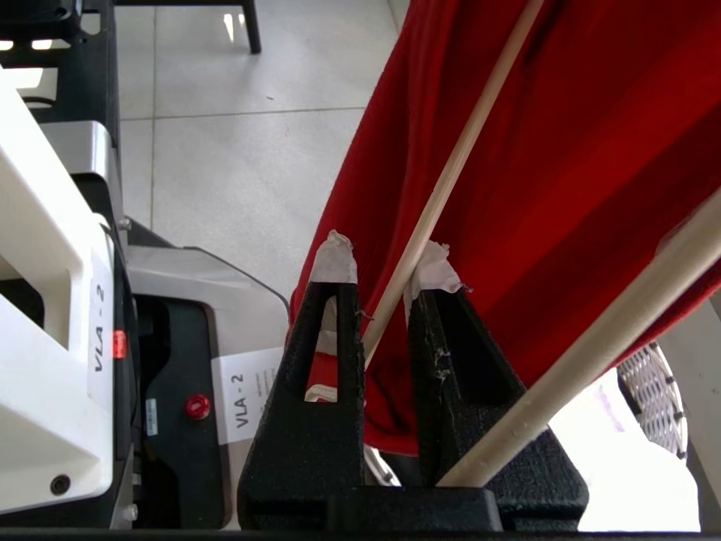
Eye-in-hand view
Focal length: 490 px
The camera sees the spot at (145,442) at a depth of 52.8 cm.
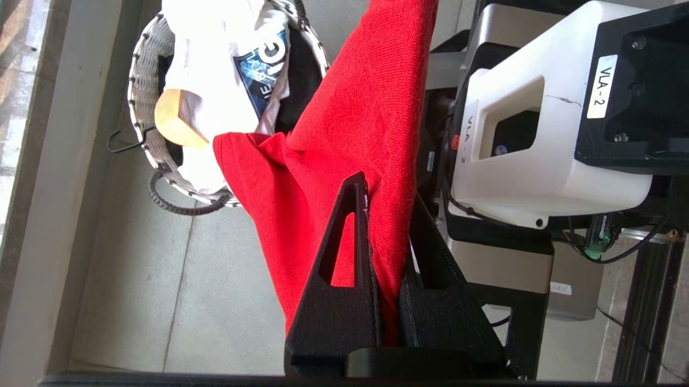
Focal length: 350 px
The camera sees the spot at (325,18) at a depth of 97.5 cm.
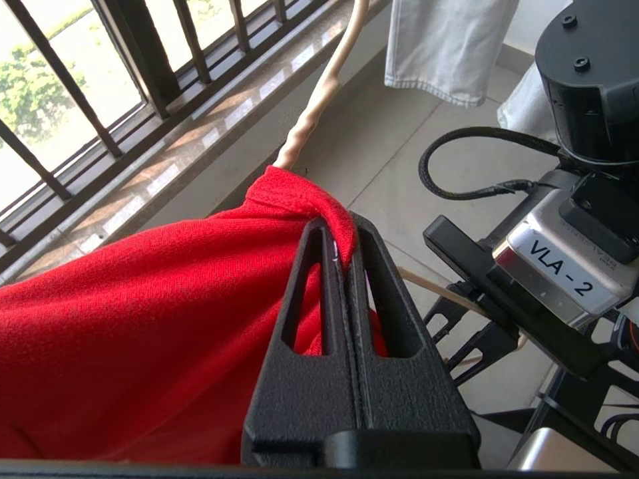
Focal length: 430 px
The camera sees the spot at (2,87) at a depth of 67.8 cm.
